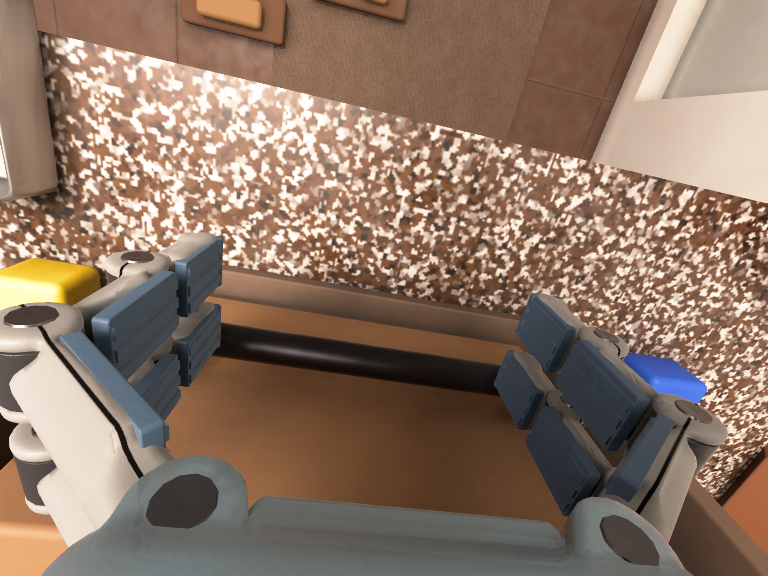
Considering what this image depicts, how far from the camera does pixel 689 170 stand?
2.598 ft

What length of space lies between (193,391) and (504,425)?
0.499 ft

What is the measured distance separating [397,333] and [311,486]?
12.7cm

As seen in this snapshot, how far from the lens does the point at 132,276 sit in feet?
0.307

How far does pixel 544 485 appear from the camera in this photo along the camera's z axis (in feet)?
0.513

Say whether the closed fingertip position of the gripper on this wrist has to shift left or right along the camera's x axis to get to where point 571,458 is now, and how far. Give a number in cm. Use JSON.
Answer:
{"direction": "right", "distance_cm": 6.1}

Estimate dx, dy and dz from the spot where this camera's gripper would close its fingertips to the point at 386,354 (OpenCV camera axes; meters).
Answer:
(0.005, 0.019, 0.021)

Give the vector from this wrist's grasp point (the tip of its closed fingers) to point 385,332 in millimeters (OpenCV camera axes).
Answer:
(5, 18, 97)

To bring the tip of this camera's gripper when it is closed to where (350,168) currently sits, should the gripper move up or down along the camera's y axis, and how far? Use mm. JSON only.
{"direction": "up", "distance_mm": 91}

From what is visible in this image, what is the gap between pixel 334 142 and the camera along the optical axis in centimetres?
23.0

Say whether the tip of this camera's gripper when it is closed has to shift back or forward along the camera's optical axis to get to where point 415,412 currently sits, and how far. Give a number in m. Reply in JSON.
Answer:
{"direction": "forward", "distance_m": 0.033}

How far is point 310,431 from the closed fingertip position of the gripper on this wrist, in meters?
0.058

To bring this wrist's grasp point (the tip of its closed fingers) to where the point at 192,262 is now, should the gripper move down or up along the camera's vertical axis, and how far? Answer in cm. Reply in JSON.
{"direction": "up", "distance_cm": 2.0}

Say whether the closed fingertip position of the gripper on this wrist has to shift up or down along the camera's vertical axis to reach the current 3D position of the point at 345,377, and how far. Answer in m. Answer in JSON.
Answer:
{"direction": "down", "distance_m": 0.036}

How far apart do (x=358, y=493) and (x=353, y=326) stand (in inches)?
4.76

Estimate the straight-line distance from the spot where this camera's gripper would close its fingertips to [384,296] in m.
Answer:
0.118

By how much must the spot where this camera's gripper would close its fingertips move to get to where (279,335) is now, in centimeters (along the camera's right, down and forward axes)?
(-4.4, 0.9, 1.6)

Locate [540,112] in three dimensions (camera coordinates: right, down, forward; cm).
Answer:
(46.5, -52.2, 107.2)

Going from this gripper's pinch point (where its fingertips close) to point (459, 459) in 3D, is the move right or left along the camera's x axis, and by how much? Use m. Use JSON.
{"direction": "right", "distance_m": 0.038}

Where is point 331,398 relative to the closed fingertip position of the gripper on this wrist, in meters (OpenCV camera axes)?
(-0.022, 0.042, 0.029)
